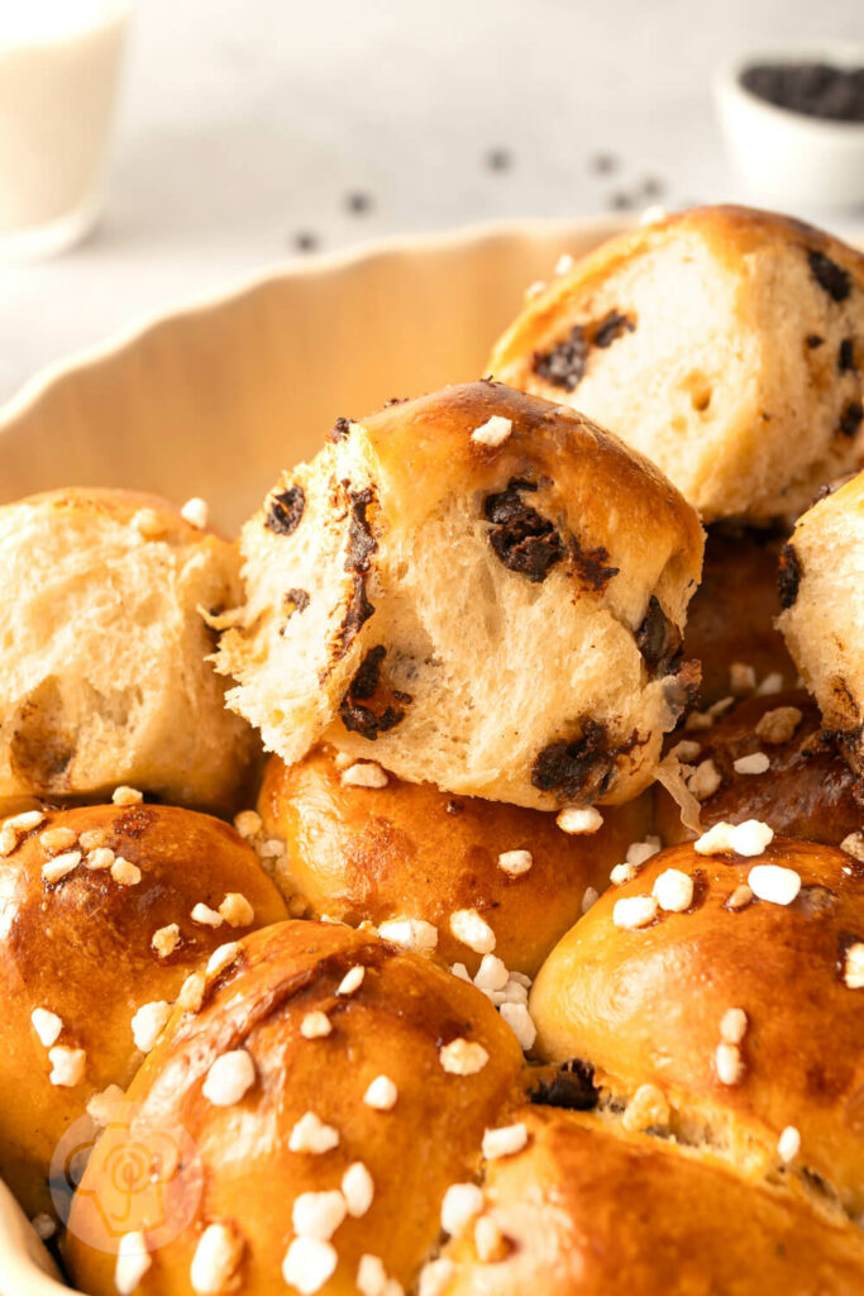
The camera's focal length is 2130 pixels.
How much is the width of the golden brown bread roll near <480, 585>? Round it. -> Roughly 6 centimetres
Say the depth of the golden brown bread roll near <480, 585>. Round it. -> Roughly 28 centimetres
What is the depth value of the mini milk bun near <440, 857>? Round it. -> Roughly 28 centimetres
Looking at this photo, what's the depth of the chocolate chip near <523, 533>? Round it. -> Roughly 27 centimetres
